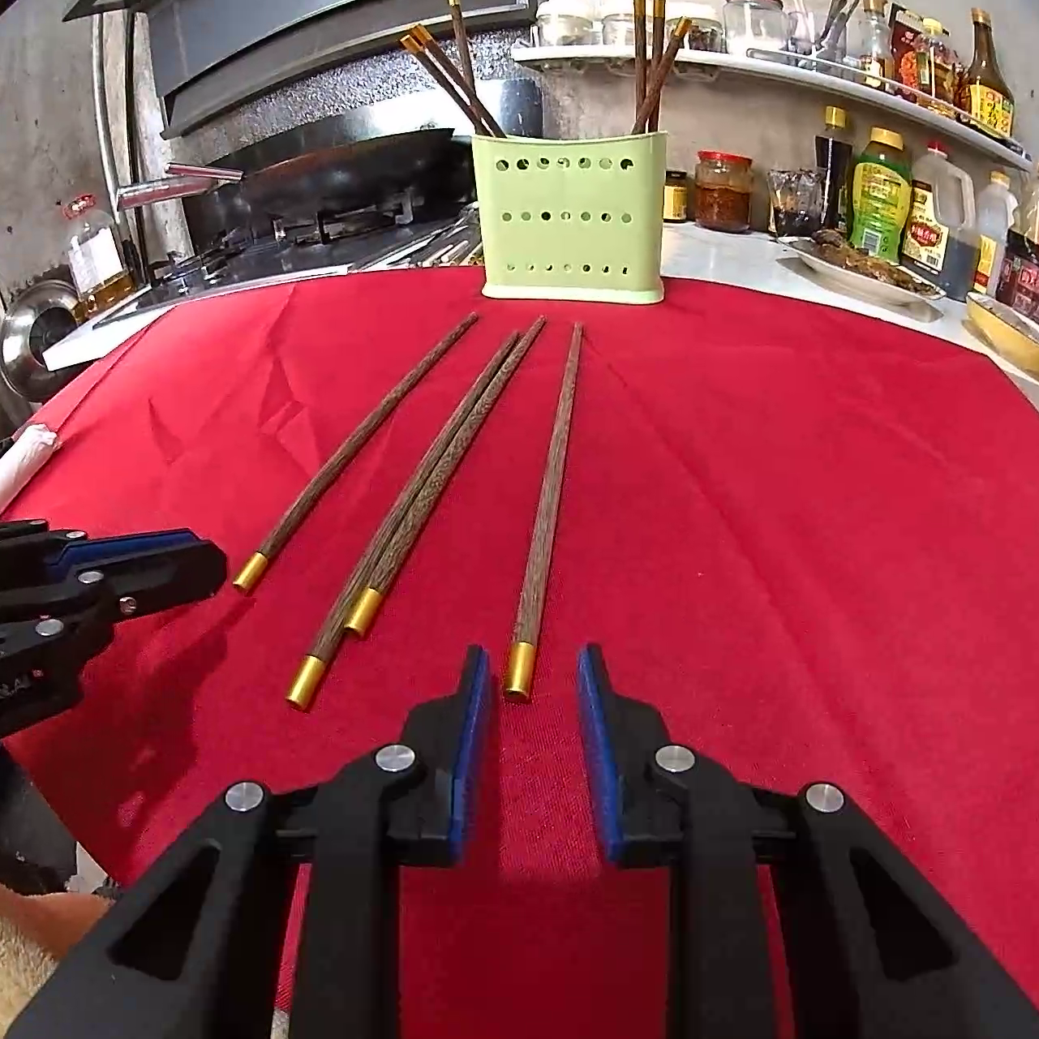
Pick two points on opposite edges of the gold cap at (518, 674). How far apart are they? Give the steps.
Actual size ≈ 1.6 cm
Endpoints: (516, 701), (522, 642)
Size in pixels = √((522 - 516)² + (701 - 642)²) = 59 px
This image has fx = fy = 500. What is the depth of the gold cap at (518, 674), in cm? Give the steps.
Depth = focal length × actual size / size in pixels = 500 × 1.6 / 59 = 13.6 cm
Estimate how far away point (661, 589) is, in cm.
15.3
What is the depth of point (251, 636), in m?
0.146
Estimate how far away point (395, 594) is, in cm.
15.7
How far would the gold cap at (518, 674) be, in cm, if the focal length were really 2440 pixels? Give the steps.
Depth = focal length × actual size / size in pixels = 2440 × 1.6 / 59 = 66.2 cm
